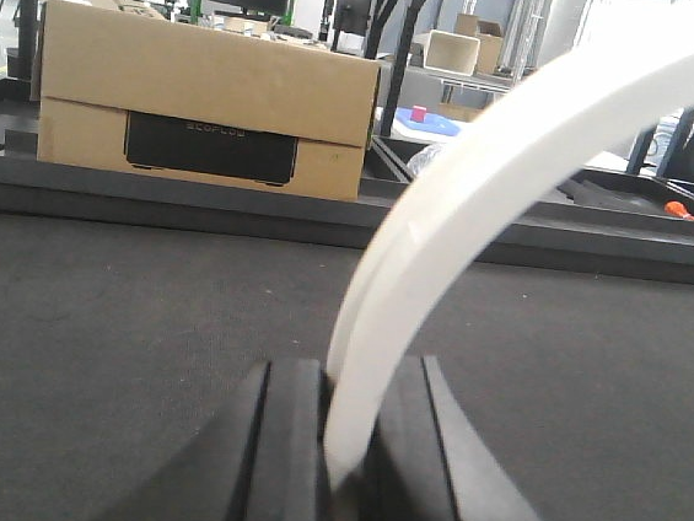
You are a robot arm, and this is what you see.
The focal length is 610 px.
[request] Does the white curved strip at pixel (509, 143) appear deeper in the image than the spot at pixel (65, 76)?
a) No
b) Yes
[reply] a
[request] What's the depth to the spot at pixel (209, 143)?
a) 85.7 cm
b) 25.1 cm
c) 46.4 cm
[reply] a
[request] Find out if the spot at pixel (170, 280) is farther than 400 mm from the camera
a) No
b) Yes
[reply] b
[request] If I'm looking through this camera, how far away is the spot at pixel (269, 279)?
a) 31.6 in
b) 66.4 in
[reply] a
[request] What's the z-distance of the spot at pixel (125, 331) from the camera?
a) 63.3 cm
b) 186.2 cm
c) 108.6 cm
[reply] a
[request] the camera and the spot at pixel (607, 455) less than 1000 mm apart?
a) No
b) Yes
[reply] b
